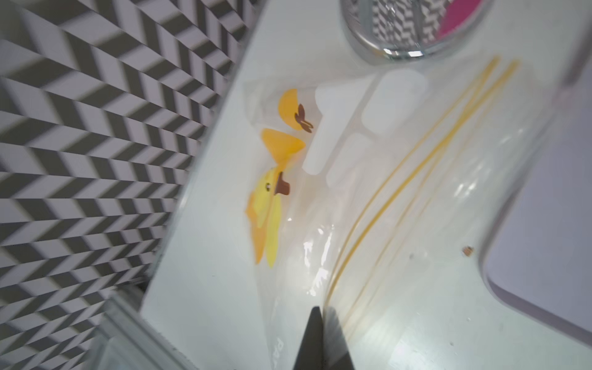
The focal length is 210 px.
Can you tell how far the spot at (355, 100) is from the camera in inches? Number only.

9.2

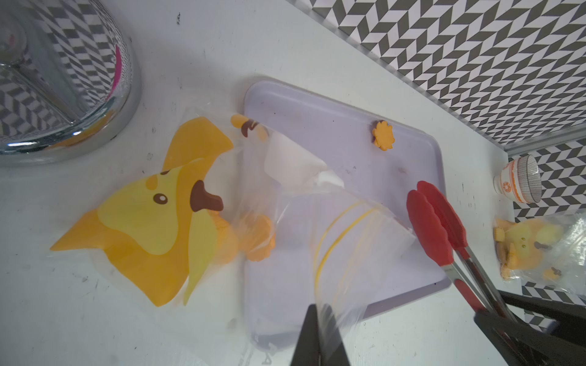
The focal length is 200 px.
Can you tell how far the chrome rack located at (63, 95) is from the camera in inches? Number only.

5.8

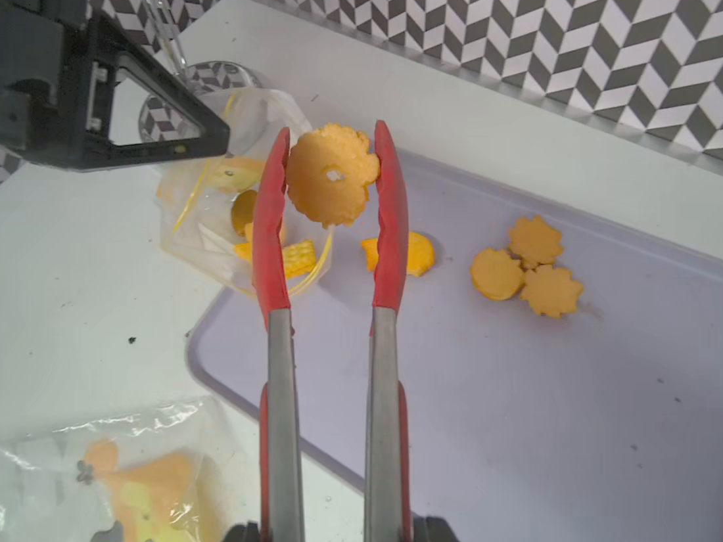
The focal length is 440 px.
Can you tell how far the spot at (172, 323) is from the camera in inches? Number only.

14.1

